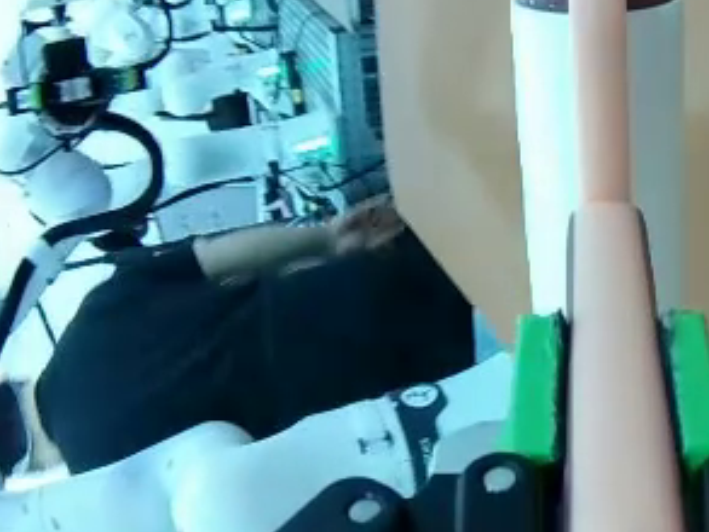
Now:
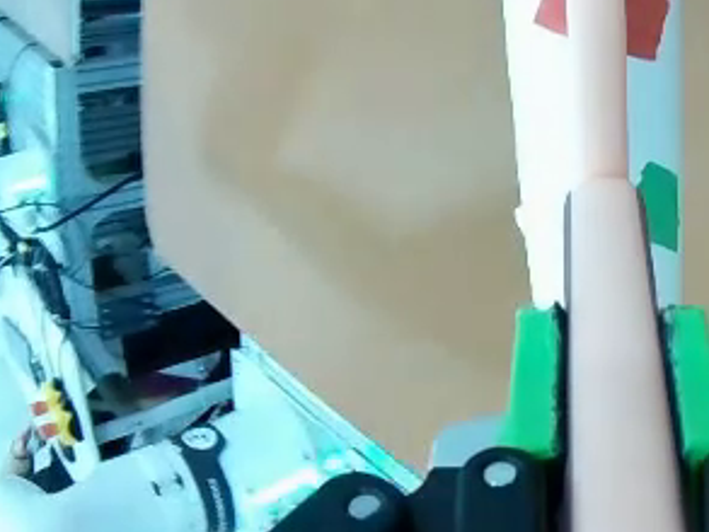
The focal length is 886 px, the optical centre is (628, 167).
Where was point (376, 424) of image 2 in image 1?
hidden
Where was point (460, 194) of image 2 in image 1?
hidden
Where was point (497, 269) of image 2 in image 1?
hidden
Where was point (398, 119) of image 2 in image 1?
hidden
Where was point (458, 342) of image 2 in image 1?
hidden
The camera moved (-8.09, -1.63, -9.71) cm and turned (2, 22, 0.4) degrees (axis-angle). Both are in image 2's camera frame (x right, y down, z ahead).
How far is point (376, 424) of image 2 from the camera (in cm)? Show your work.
Same point in image 1: hidden, so can't triangulate
Depth: about 64.1 cm
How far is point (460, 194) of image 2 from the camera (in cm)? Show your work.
Same point in image 1: hidden, so can't triangulate
Depth: about 53.9 cm
